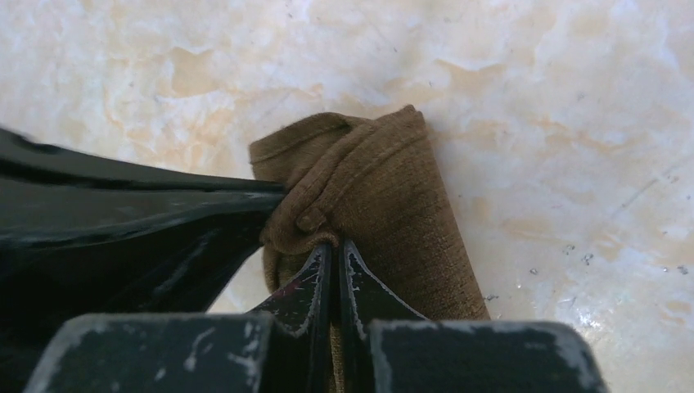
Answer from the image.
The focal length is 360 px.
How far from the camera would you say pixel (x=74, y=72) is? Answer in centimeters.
23.0
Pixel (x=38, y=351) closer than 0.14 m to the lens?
Yes
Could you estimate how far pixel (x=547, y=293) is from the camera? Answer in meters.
0.135
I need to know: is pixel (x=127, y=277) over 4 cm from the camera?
Yes
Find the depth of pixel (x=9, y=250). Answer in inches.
2.4
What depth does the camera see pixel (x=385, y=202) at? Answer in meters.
0.137
